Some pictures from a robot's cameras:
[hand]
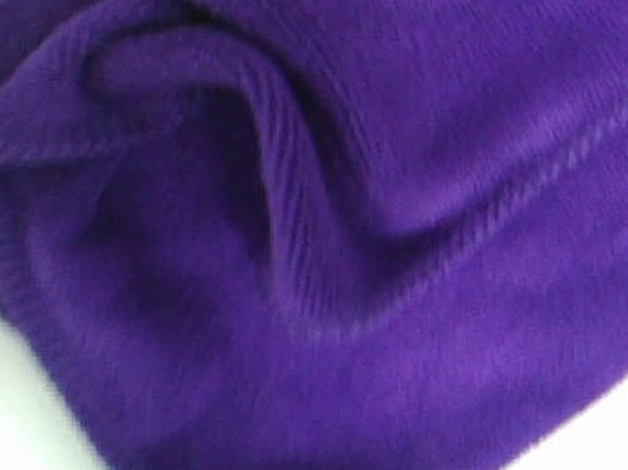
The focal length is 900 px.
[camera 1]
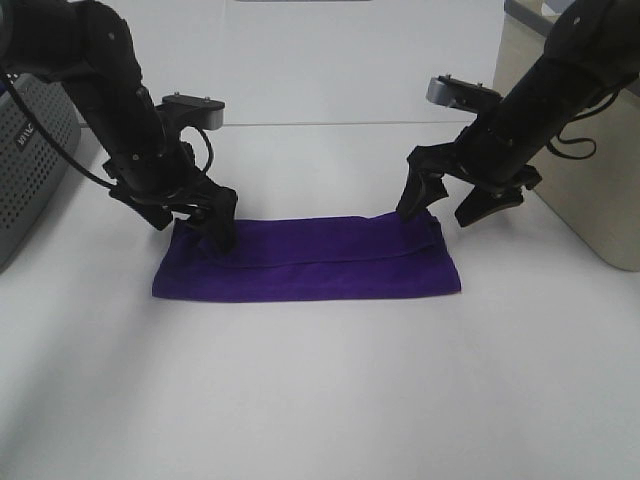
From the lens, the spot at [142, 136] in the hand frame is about 0.169 m away.
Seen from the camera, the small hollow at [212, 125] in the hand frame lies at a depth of 0.175 m.
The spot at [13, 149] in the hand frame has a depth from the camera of 0.157 m.
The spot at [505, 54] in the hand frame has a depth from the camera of 0.175 m.
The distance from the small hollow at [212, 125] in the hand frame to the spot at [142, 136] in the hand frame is 0.014 m.
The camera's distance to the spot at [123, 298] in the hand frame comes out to 0.179 m.
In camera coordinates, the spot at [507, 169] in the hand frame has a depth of 0.183 m.
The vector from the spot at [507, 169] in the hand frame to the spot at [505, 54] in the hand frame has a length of 0.024 m.
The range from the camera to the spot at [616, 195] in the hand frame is 0.198 m.
